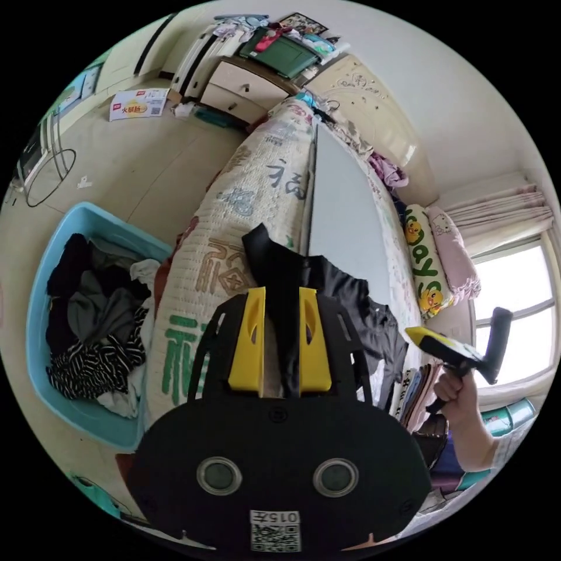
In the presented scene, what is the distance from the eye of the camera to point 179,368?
6.20 inches

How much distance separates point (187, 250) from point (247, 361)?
20.6cm

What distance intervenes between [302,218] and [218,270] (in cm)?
21.6

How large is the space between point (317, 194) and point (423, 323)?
1.699 meters

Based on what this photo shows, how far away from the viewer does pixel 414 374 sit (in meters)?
0.580

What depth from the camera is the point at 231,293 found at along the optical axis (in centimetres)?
21.1

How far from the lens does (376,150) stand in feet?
3.604

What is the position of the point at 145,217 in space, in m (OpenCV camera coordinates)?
(-0.596, -0.296, 0.527)

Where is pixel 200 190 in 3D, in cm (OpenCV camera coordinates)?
(-42.6, -48.8, 70.0)

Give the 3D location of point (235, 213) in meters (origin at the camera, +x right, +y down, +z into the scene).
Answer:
(-0.079, -0.121, 0.254)

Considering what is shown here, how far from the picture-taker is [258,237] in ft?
0.809

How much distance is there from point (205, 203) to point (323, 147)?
560 millimetres

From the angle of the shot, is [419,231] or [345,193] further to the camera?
[419,231]

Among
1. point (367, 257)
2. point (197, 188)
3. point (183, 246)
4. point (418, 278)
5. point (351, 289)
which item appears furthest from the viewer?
point (418, 278)

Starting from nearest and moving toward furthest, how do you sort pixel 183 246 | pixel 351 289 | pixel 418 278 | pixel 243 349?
pixel 243 349 → pixel 183 246 → pixel 351 289 → pixel 418 278

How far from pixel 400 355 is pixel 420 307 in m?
0.867

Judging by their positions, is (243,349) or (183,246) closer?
(243,349)

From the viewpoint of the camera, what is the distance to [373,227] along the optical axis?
23.44 inches

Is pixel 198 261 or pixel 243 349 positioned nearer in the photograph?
pixel 243 349

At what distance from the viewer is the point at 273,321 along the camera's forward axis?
0.234 m

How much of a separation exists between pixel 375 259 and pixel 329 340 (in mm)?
537

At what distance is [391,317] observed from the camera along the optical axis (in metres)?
0.483

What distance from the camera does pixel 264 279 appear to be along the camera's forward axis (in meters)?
0.237
